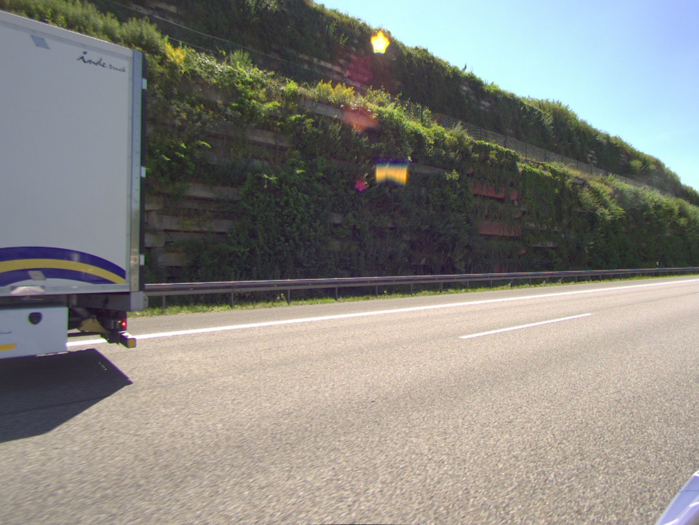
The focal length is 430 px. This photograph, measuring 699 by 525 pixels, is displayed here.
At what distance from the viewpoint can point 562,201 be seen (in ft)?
110

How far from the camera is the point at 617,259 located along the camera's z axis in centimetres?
3801

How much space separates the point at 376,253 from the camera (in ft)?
67.5

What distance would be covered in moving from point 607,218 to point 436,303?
3007cm

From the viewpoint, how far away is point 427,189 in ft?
77.8

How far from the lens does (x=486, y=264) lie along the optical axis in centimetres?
2551

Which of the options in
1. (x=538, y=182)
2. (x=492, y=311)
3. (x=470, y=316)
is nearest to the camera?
(x=470, y=316)

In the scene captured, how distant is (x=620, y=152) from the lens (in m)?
57.5

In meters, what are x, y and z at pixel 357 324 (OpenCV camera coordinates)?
(0.19, 1.31, 9.58)

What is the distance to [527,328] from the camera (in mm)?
9019

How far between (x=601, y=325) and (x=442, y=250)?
47.7 feet

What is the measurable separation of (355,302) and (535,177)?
23.3 m

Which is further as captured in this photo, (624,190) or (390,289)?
(624,190)

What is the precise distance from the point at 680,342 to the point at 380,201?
50.6 ft

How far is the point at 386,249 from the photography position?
67.6 feet

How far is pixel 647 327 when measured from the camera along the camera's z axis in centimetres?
921

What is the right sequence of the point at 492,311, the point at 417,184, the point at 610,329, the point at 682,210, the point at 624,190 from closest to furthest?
the point at 610,329 < the point at 492,311 < the point at 417,184 < the point at 624,190 < the point at 682,210

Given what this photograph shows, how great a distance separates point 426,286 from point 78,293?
56.2ft

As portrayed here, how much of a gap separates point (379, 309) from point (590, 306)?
21.2 ft

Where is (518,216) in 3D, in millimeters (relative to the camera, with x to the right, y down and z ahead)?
(11813, -3037, 29807)

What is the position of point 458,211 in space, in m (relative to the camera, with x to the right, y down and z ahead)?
(6.30, -2.82, 24.77)

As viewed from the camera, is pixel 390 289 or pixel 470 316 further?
pixel 390 289

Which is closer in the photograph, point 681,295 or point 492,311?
point 492,311
